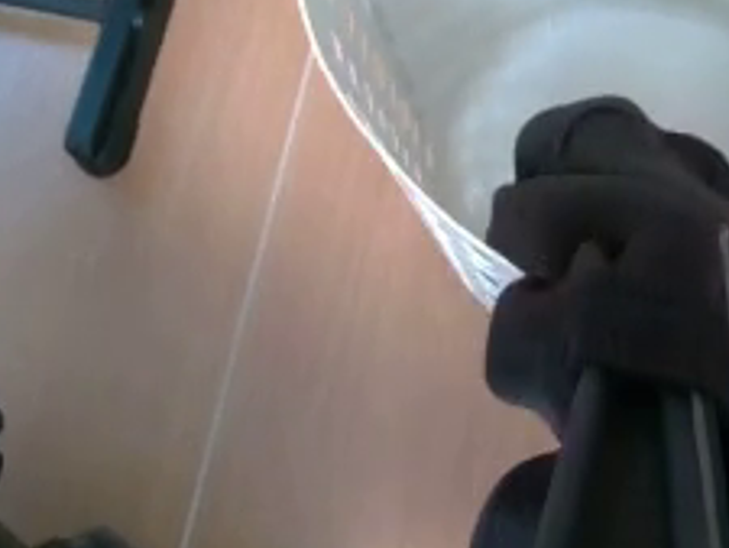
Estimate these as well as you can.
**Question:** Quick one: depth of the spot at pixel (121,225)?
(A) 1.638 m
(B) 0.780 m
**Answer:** (B)

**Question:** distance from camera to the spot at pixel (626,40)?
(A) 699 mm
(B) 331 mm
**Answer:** (A)

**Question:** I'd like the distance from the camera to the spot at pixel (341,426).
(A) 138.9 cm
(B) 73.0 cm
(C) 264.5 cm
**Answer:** (B)

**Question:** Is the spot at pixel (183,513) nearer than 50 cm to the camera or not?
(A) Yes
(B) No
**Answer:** (B)

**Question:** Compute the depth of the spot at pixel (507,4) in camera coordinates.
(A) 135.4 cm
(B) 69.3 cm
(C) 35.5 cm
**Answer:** (B)

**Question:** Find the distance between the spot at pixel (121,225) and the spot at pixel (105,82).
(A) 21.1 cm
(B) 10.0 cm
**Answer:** (B)

